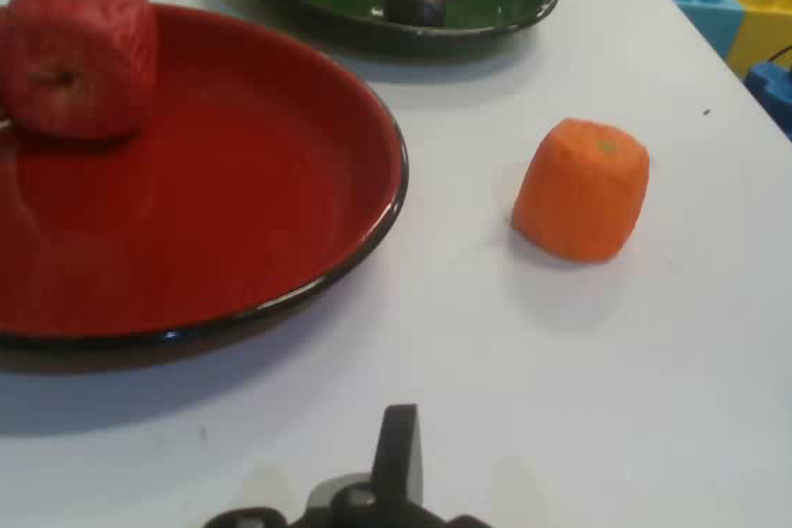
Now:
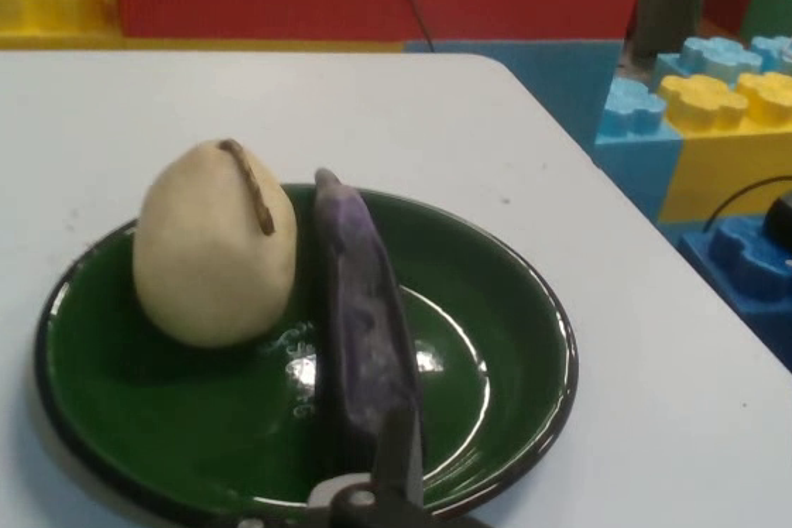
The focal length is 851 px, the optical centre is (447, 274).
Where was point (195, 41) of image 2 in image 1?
out of view
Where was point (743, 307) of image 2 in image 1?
hidden
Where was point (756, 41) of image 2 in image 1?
out of view
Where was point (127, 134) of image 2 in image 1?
out of view
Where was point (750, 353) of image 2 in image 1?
[695, 44]
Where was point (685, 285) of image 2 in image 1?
[663, 8]
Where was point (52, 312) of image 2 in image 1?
out of view
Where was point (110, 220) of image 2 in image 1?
out of view
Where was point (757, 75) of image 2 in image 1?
out of view
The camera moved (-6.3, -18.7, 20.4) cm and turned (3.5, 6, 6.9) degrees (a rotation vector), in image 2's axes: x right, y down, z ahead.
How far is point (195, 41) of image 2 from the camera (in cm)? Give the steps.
In image 1: out of view, so can't triangulate
Estimated depth ≈ 89.5 cm
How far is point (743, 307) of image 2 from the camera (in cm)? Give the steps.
In image 1: hidden, so can't triangulate
Estimated depth ≈ 92.5 cm
